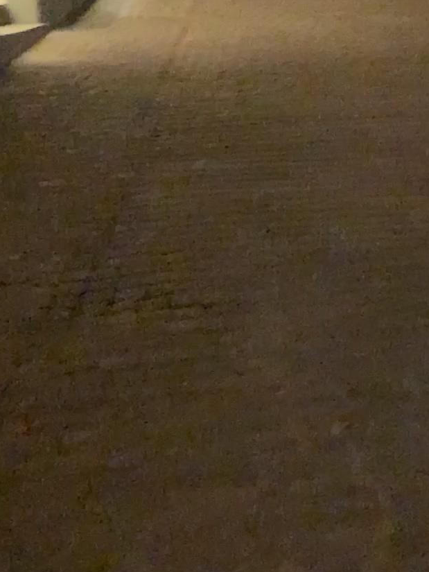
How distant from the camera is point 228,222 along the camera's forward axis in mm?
4207

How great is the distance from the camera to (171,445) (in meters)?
2.67

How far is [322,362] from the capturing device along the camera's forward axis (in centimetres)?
303

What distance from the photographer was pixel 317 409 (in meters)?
2.79

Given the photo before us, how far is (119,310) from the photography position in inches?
137

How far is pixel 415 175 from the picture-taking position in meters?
4.66

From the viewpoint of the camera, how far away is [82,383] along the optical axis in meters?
3.02

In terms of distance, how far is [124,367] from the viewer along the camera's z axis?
309cm
